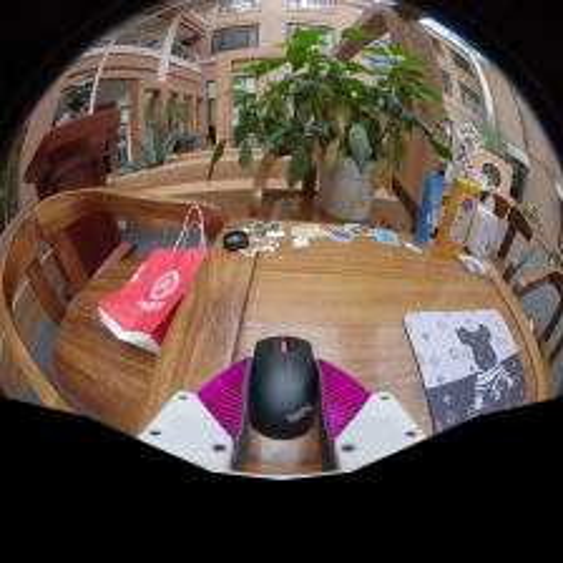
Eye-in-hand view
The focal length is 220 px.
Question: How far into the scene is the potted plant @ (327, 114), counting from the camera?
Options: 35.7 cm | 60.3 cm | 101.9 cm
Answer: 60.3 cm

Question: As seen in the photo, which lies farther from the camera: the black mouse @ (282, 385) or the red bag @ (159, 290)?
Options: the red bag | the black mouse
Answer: the red bag

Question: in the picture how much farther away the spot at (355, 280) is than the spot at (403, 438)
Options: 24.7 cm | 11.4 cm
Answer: 24.7 cm

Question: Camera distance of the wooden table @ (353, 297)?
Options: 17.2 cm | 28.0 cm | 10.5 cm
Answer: 28.0 cm

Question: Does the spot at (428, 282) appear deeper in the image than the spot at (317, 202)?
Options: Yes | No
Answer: No

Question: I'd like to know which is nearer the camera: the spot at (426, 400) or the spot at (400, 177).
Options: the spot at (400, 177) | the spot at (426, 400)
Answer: the spot at (426, 400)

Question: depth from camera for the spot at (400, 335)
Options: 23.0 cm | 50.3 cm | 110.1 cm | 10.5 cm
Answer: 23.0 cm

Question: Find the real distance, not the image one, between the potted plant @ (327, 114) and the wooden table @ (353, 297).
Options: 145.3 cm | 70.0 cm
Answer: 70.0 cm

